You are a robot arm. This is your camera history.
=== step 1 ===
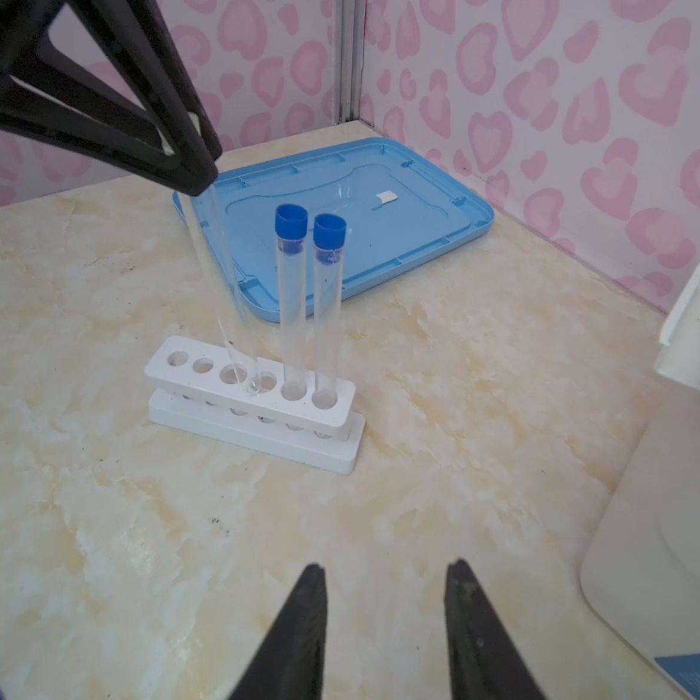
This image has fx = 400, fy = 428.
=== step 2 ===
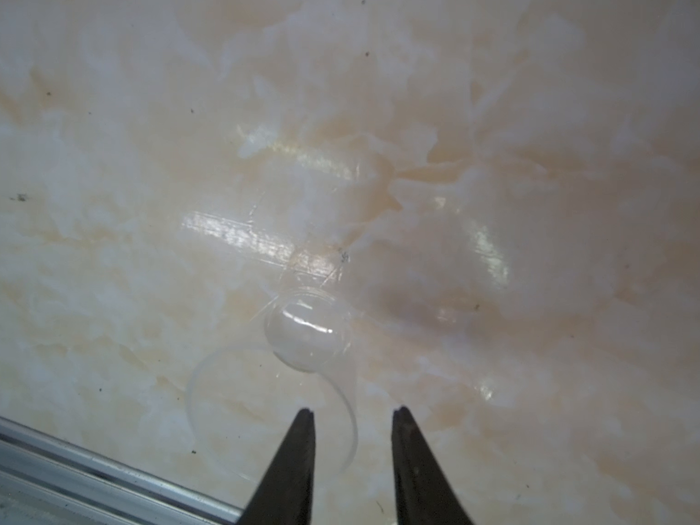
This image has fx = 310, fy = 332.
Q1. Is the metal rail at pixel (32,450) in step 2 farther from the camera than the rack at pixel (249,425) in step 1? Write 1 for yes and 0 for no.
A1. 0

